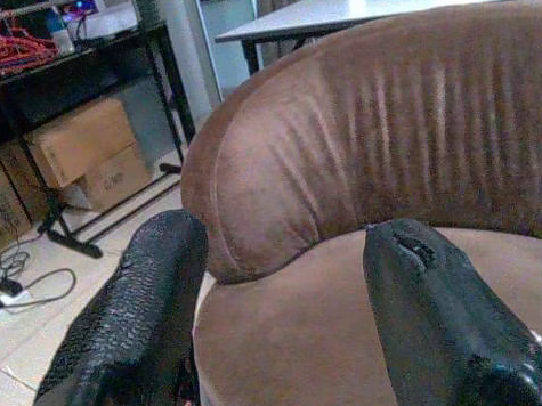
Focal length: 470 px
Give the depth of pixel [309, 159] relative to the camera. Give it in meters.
about 0.870 m
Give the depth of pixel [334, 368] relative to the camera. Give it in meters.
about 0.616 m
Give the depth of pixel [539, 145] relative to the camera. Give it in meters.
about 0.761 m
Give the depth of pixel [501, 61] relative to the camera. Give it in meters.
about 0.782 m
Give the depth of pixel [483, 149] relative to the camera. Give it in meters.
about 0.806 m
